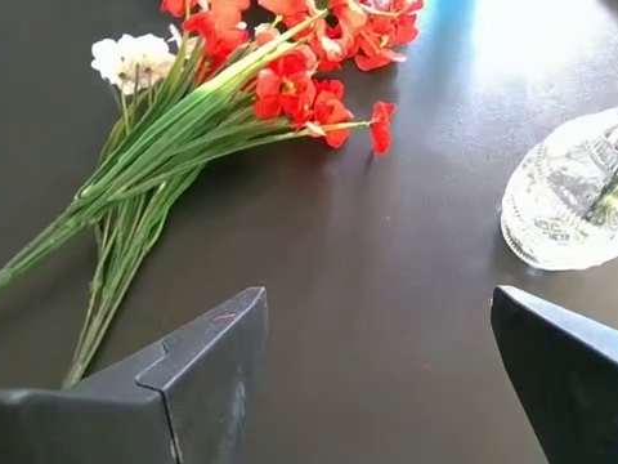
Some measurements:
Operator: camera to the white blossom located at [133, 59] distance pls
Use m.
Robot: 0.244 metres.
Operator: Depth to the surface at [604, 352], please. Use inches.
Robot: Its depth is about 2.5 inches.
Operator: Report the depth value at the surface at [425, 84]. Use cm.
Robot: Somewhere near 31.7 centimetres.
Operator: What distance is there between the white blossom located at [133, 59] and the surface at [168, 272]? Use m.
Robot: Close to 0.122 metres.
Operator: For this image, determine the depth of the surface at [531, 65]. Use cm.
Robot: Close to 34.2 centimetres.
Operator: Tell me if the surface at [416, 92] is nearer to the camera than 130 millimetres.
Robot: no
